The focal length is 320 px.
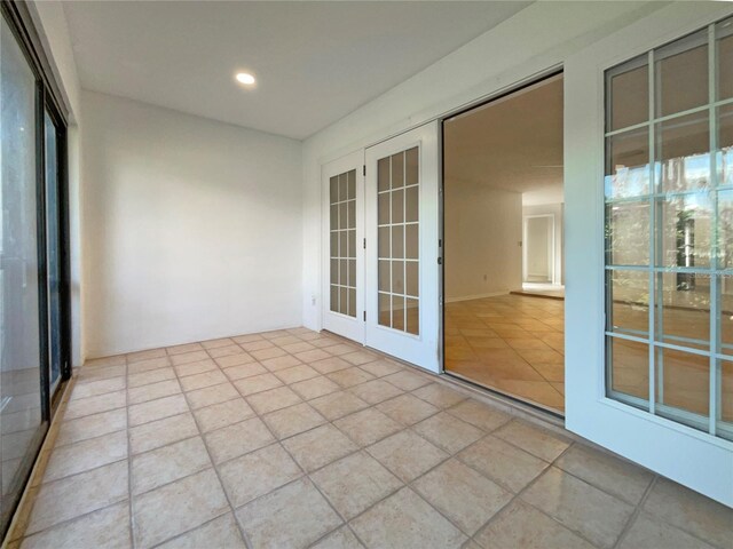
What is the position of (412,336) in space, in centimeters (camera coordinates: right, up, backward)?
(44, -59, -297)

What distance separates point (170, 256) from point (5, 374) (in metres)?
2.31

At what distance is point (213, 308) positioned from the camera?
12.7 feet

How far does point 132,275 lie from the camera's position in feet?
11.0

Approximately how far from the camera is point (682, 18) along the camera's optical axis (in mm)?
1419

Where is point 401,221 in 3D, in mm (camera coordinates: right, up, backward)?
(343, 522, -3092)

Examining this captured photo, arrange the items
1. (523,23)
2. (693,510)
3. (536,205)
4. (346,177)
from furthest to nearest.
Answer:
(536,205) → (346,177) → (523,23) → (693,510)

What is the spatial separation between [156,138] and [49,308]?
2.12m

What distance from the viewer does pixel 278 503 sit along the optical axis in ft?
4.48

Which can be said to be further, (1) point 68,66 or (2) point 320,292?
(2) point 320,292

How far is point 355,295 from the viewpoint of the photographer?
12.3 feet

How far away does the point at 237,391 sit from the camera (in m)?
2.48

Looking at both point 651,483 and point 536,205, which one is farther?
point 536,205

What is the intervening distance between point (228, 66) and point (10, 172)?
72.4 inches

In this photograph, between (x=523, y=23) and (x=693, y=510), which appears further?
(x=523, y=23)

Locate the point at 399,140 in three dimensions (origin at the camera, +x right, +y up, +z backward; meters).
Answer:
(0.31, 1.29, -3.03)

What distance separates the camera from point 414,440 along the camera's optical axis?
1826mm

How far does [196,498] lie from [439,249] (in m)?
2.25

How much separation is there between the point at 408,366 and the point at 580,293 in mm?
1628

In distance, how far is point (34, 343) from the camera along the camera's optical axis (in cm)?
186

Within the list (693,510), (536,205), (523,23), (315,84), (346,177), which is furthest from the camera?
(536,205)

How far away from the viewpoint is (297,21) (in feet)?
7.07

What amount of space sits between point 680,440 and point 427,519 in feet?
4.06
